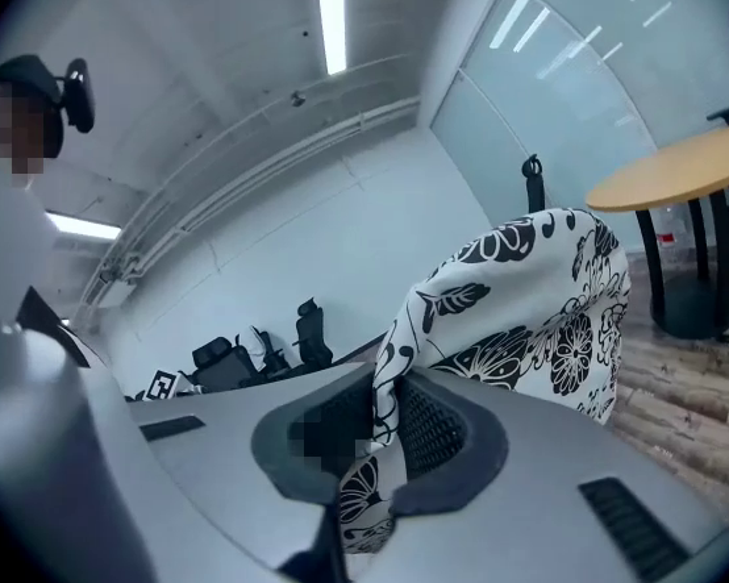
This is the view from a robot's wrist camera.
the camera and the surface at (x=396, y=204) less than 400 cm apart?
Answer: Yes.
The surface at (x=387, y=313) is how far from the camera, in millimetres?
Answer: Roughly 2778 mm from the viewpoint.
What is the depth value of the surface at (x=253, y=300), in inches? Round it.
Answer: 108 in from the camera.
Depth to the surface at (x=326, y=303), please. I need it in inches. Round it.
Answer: 108 in or so.
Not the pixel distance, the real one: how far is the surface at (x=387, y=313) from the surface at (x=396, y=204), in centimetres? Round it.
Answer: approx 156 cm
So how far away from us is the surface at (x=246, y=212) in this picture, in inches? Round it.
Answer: I'd say 104 in.
